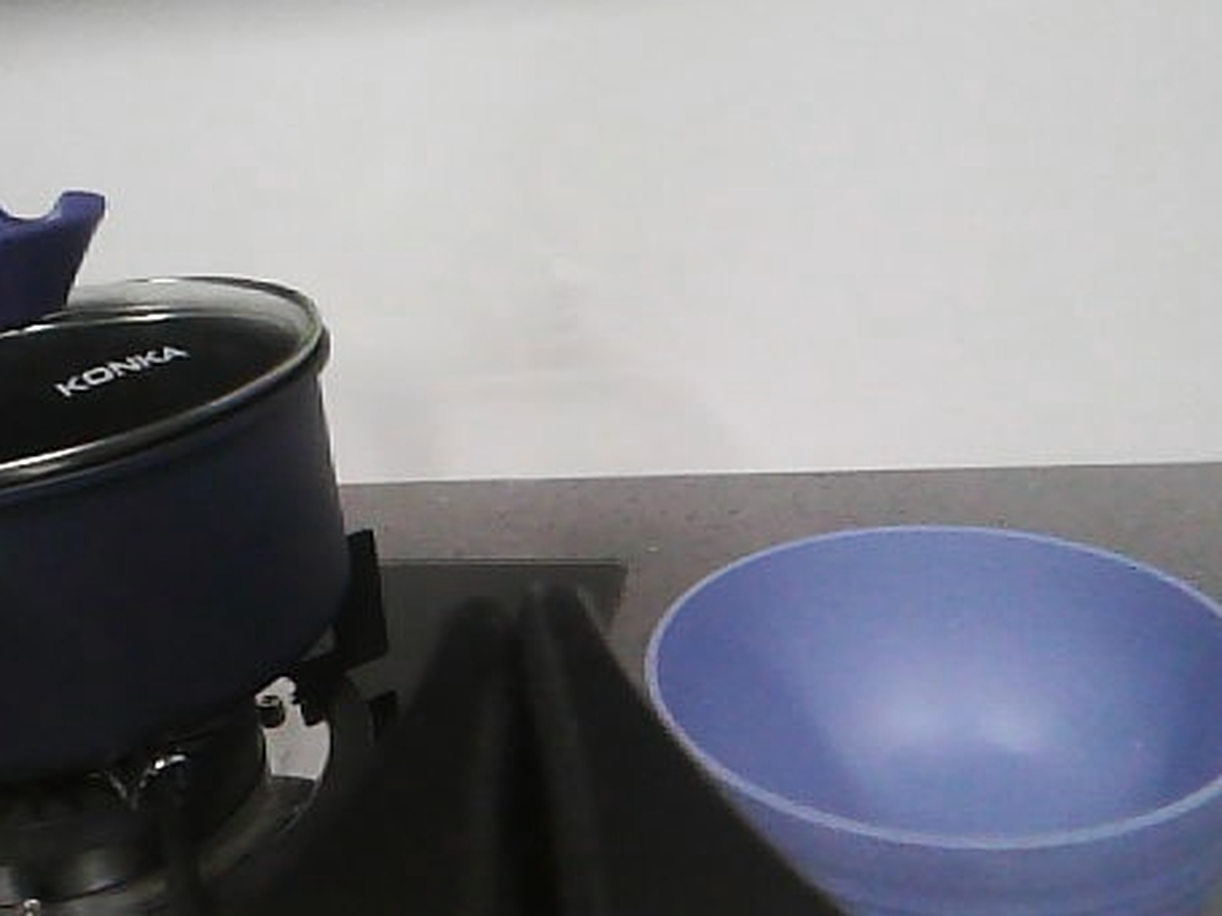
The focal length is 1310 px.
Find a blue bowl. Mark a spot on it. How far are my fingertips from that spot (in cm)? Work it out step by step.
Where the fingertips would meet: at (531, 688), depth: about 11.7 cm
Blue bowl: at (1000, 734), depth: about 36.5 cm
Ahead = object depth - fingertip depth = 36.5 - 11.7 = 24.8 cm
Right of the fingertips: about 13.1 cm
Down from the fingertips: about 7.9 cm
Straight-line distance = sqrt(ahead^2 + right^2 + down^2) = sqrt(24.8^2 + 13.1^2 + 7.9^2) = 29.1 cm
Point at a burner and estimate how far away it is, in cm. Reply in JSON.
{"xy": [49, 842], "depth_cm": 36.6}
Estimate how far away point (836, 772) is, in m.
0.369
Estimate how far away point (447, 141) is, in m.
0.607
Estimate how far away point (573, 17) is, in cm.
57.7
